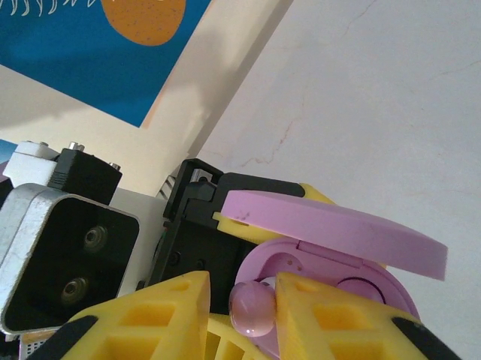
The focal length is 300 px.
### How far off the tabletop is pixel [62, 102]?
Its height is 27.6 cm.

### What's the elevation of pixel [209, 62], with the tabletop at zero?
It's 6.1 cm up.

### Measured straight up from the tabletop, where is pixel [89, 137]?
It's 20.8 cm up.

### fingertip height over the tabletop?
The drop is 30.5 cm.

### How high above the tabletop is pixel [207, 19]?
It's 11.4 cm up.

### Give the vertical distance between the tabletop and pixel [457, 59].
Its height is 0.0 cm.

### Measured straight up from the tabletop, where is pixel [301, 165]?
Its height is 0.0 cm.

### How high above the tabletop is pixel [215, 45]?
Its height is 7.0 cm.

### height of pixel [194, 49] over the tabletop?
Its height is 10.7 cm.

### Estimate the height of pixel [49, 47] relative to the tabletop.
Its height is 32.8 cm.

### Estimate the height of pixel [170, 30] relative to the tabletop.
Its height is 16.9 cm.

